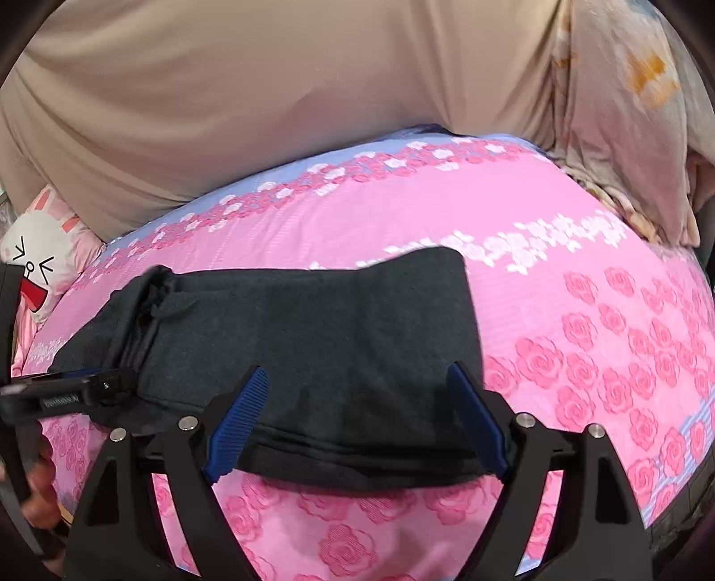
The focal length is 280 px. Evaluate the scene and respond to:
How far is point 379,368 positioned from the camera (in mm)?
150

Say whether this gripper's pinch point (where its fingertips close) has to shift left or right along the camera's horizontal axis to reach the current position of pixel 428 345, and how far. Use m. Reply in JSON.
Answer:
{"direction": "right", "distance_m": 0.040}

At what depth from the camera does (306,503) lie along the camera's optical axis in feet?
0.391

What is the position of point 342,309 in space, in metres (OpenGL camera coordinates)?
(-0.010, -0.014, -0.192)

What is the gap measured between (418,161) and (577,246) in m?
0.294

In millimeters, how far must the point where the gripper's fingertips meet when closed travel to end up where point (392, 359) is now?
29

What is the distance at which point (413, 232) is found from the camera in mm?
281

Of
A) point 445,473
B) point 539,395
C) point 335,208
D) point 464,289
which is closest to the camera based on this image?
point 445,473

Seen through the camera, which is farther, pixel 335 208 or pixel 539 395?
pixel 335 208

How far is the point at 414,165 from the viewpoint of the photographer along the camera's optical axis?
1.350 ft

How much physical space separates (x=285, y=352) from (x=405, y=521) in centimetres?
13.2

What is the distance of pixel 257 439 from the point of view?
0.139 metres

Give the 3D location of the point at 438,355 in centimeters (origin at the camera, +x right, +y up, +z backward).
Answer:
(4.6, -3.7, -14.5)

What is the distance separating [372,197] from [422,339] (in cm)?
25.2

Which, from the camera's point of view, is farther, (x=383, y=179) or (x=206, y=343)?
(x=383, y=179)

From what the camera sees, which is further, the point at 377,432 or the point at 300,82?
the point at 300,82

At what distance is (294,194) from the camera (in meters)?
0.424

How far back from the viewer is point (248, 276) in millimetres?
258

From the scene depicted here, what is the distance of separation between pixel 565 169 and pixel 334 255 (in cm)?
45.4

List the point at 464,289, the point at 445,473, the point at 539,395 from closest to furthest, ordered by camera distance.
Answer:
the point at 445,473 → the point at 539,395 → the point at 464,289

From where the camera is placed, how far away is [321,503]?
118 millimetres

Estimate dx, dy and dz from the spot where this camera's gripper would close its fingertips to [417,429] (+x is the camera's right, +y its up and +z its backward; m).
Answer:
(0.029, -0.033, 0.008)

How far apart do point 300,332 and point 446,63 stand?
0.525 metres

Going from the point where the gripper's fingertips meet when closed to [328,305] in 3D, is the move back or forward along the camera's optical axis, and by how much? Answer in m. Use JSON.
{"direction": "forward", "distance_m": 0.069}

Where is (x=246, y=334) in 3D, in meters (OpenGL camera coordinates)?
(-0.084, -0.034, -0.197)

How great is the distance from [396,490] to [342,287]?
14.5 centimetres

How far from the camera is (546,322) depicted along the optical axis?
17.0 cm
